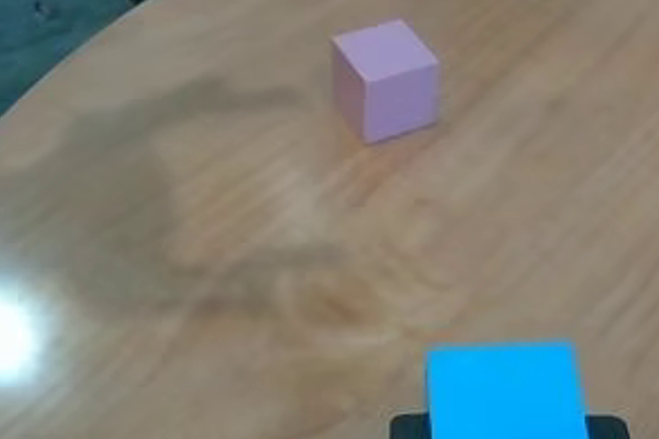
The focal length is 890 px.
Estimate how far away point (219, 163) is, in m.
0.320
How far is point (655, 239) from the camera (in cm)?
31.1
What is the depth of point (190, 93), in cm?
34.6
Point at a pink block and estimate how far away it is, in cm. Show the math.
Position in the image: (387, 70)
Edges: (372, 28), (400, 133)
Span in the image = √((400 - 372)² + (133 - 28)²) = 109 px
Physical span ≈ 4.0 cm
Distance = focal length · physical span / span in the image = 890 · 4.0 / 109 = 32.7 cm
